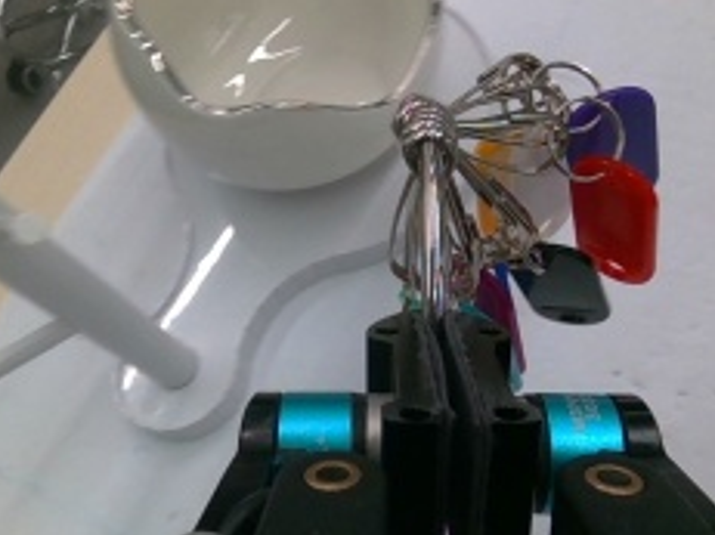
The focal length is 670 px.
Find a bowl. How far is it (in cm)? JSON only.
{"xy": [273, 54], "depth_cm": 30.9}
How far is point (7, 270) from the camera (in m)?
0.190
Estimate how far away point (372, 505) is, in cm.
6.7
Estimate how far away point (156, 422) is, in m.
0.282
